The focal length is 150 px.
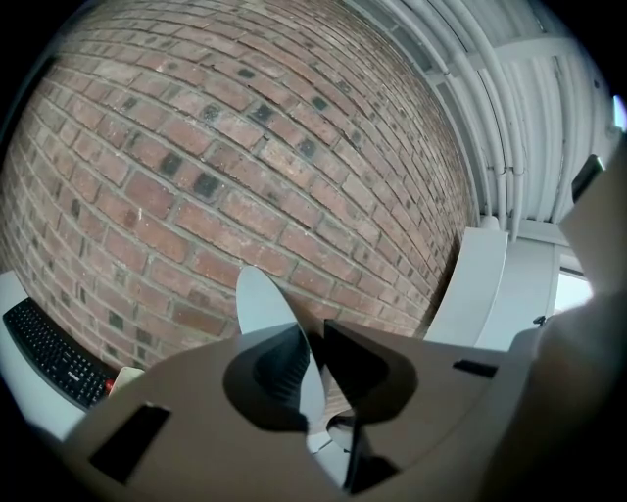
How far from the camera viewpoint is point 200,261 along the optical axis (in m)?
0.22

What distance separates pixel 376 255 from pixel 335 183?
0.23m

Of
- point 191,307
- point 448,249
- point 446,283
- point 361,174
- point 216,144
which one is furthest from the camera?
point 446,283

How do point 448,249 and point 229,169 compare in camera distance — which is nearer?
point 229,169

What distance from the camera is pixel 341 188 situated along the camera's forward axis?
1.046ft

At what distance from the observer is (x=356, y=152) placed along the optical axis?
0.32 metres

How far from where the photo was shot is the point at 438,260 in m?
0.64

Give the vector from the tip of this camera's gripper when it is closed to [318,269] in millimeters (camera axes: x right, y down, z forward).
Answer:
(2, -14, 221)

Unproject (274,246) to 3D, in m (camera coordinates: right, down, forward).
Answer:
(-0.076, -0.010, 0.279)

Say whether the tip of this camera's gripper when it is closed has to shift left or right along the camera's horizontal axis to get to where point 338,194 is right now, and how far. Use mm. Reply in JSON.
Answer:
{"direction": "right", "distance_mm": 46}

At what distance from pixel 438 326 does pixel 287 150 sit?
97.5 cm

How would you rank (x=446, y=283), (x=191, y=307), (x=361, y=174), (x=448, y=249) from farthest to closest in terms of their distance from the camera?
(x=446, y=283) → (x=448, y=249) → (x=361, y=174) → (x=191, y=307)

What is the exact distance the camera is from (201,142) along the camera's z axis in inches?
7.26

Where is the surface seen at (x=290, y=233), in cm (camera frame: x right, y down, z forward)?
(-4.7, -3.6, 28.8)

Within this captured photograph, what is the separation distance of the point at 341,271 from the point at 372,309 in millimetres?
208

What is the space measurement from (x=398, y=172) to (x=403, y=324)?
0.63m

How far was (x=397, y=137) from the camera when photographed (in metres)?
0.37

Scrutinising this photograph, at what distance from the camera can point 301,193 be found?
282mm

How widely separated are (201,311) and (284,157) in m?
0.34

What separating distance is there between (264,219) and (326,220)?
13.2 centimetres

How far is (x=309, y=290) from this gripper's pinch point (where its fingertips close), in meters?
0.22

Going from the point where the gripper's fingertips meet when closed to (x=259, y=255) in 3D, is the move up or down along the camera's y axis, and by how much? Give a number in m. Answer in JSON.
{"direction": "up", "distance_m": 0.047}

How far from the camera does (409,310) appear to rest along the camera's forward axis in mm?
579

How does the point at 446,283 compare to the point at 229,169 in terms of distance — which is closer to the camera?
the point at 229,169

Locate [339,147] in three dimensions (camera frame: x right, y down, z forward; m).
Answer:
(0.057, -0.240, 0.297)

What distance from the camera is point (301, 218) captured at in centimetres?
29.2

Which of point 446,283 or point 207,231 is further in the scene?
point 446,283
